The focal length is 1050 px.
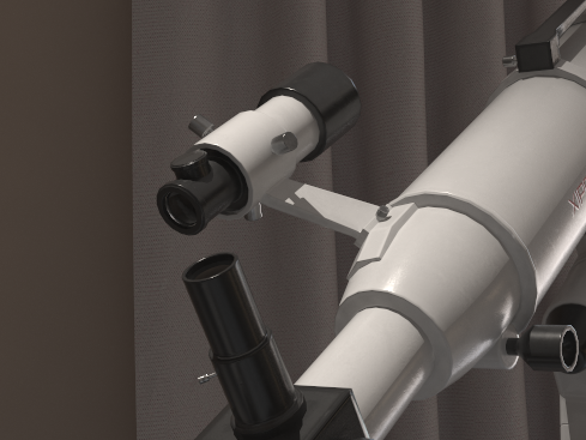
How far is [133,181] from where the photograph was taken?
129cm

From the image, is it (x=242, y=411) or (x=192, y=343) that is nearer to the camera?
(x=242, y=411)

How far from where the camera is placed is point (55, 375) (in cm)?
136

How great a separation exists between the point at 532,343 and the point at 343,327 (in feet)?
0.32

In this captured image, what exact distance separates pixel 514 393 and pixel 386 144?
342 mm

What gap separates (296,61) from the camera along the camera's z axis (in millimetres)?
1272

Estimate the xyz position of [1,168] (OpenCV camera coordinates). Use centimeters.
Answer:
(-35, -6, 136)

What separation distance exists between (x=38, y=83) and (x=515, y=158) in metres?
0.92

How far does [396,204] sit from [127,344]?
873 mm

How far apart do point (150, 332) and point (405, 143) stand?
1.22 feet

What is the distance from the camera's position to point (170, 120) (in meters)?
1.29

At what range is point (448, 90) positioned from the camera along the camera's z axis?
135cm

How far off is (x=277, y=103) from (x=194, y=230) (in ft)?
0.30

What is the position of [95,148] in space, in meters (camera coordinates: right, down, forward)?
(-0.24, -0.09, 1.38)

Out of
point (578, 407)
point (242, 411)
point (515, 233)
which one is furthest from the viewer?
point (578, 407)

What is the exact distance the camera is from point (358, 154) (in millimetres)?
1357

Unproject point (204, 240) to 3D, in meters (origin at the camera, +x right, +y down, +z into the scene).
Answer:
(-0.10, 0.02, 1.30)

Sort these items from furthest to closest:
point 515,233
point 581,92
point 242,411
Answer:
point 581,92 > point 515,233 > point 242,411

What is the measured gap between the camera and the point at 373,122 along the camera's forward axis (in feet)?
4.31

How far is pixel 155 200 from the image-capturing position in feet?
4.23

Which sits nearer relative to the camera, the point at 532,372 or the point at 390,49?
the point at 390,49

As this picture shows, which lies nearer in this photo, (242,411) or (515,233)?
(242,411)

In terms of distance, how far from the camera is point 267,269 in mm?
1303
